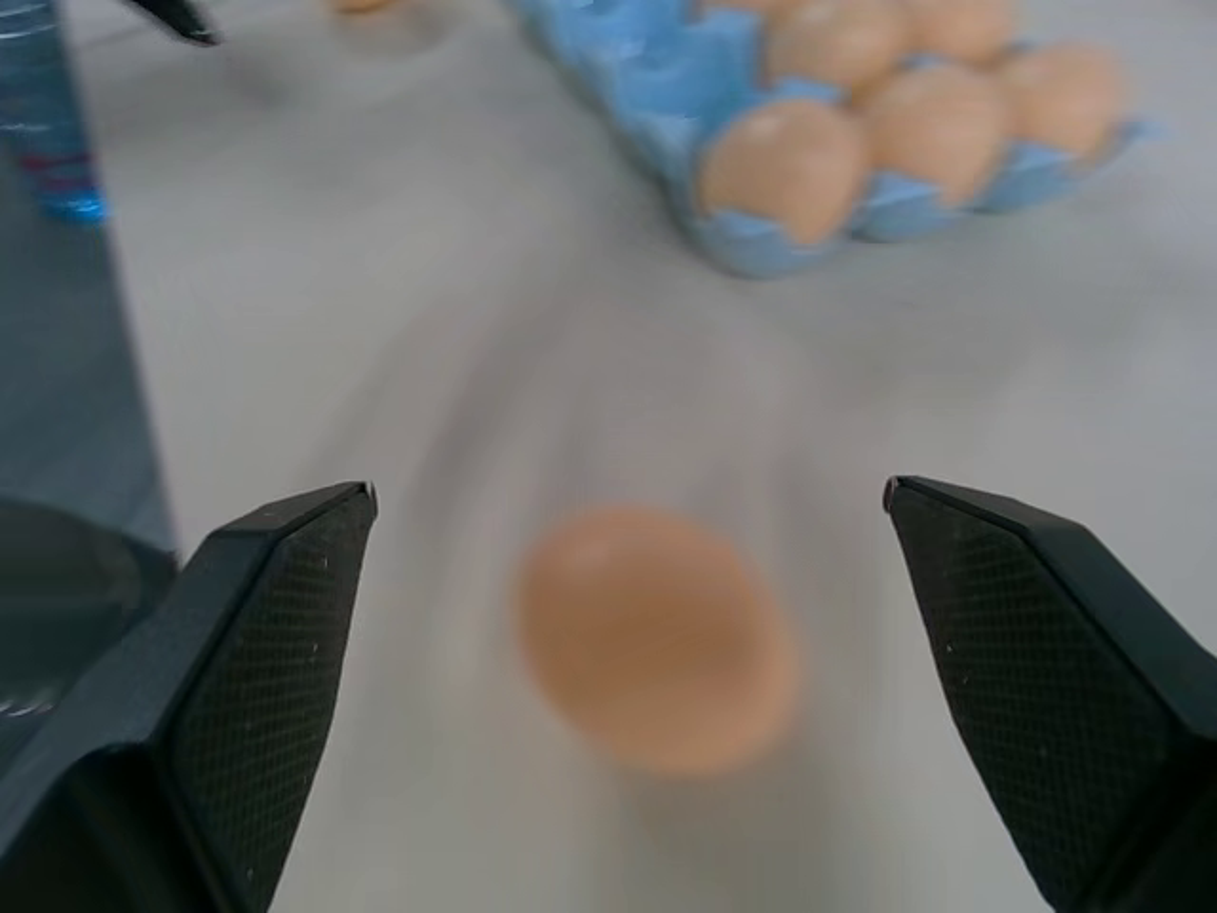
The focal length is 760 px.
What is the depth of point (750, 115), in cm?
22.0
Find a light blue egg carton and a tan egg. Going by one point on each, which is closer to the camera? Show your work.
Light blue egg carton: at (670, 71), depth: about 26.2 cm
Tan egg: at (936, 124), depth: about 22.4 cm
Compare the depths: 22.4 < 26.2
Closer to the camera: tan egg
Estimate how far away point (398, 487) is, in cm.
17.9
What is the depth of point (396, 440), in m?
0.188
